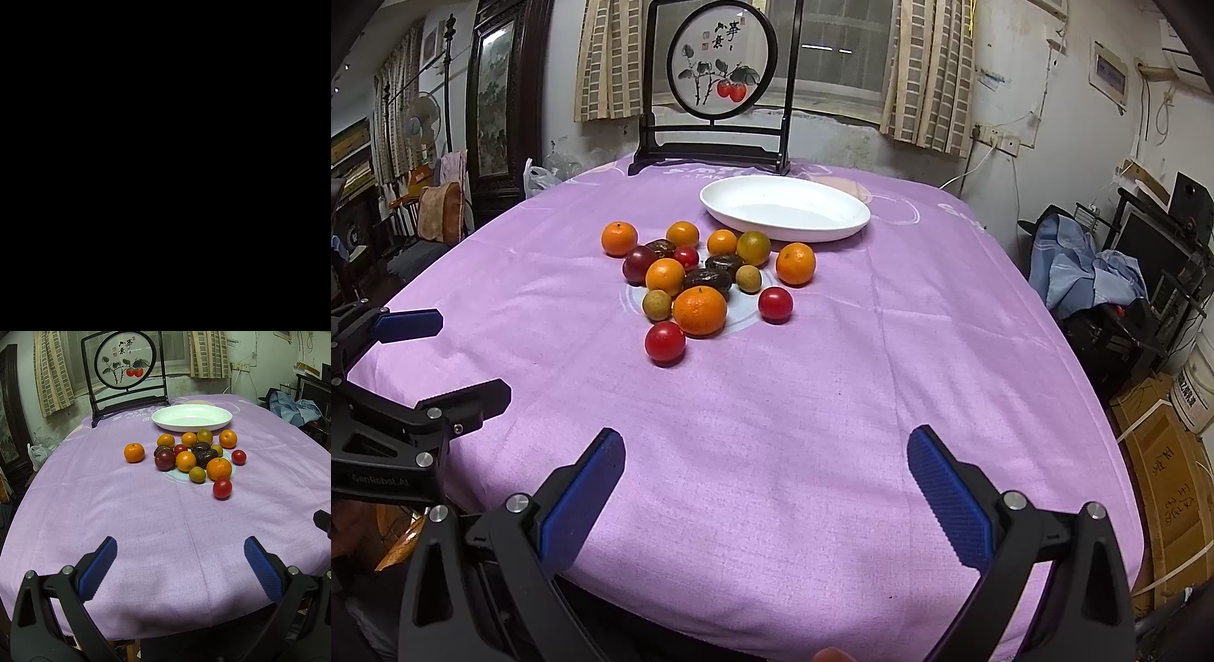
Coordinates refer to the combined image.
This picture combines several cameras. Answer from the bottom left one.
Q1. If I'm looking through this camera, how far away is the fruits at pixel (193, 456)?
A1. 271mm

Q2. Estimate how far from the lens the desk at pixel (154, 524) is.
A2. 213mm

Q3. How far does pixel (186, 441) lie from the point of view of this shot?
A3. 339mm

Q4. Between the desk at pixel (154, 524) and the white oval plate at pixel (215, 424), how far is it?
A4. 299mm

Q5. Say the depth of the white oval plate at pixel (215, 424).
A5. 356mm

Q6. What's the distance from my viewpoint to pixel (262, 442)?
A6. 331mm

